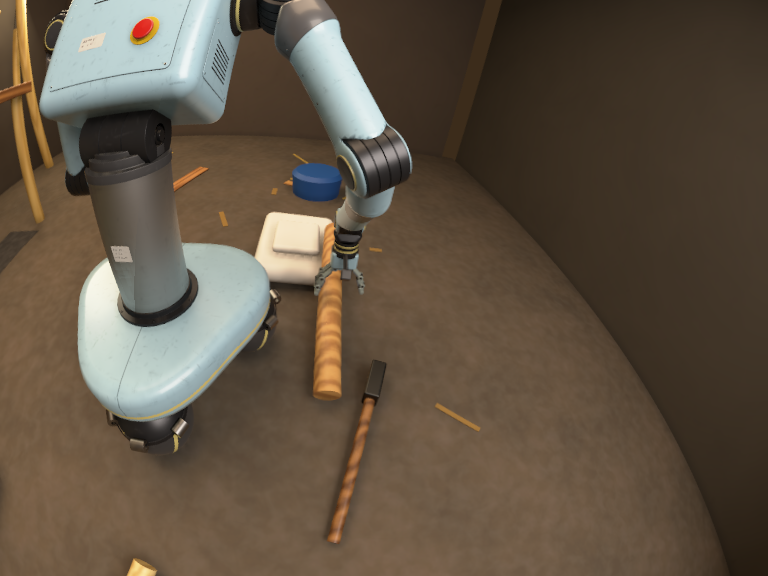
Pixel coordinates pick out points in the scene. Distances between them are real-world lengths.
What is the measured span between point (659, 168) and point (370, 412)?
1491 millimetres

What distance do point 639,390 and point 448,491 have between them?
98.9 centimetres

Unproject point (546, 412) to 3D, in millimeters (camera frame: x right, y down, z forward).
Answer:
(507, 388, 850)

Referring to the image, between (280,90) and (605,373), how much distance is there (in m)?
2.916

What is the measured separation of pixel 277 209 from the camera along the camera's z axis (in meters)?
1.458

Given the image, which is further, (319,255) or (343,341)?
(319,255)

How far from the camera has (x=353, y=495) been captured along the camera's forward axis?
23.14 inches

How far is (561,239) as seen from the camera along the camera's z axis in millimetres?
1599

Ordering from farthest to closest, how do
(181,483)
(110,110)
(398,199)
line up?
(398,199), (181,483), (110,110)

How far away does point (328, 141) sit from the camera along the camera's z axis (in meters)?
2.583

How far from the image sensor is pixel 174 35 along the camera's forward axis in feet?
0.844

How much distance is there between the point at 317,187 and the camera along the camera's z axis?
5.043 ft

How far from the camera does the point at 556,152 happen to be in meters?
1.595

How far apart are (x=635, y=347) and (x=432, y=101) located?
249.1 centimetres

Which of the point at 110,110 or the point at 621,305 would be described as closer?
the point at 110,110

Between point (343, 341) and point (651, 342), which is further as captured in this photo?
point (651, 342)

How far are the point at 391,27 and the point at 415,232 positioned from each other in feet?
6.316

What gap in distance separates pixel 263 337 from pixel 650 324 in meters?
1.470

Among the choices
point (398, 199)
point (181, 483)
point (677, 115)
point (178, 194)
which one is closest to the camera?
point (181, 483)

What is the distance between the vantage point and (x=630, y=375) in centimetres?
104.4

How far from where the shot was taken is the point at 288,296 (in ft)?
3.355

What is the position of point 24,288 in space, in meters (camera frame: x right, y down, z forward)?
(-1.457, 0.002, 0.685)

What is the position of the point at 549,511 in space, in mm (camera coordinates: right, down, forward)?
(425, 575, 597)
